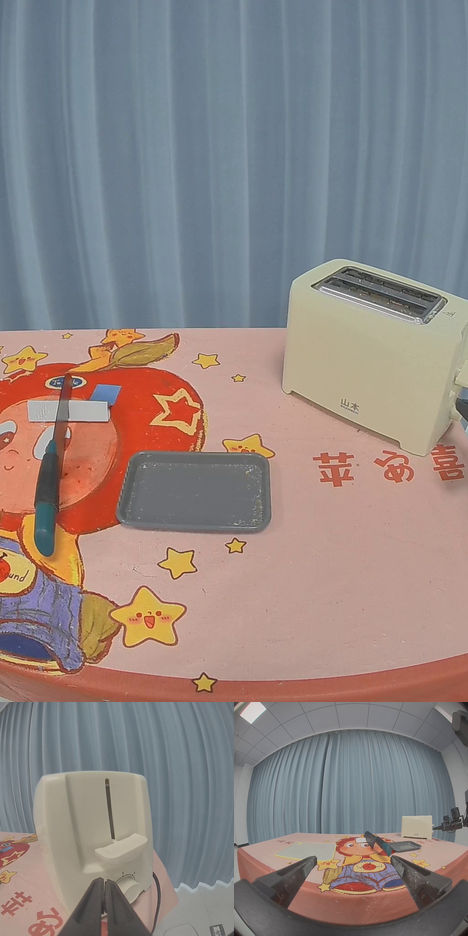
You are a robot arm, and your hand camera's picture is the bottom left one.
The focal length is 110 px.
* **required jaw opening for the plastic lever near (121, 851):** 21 mm
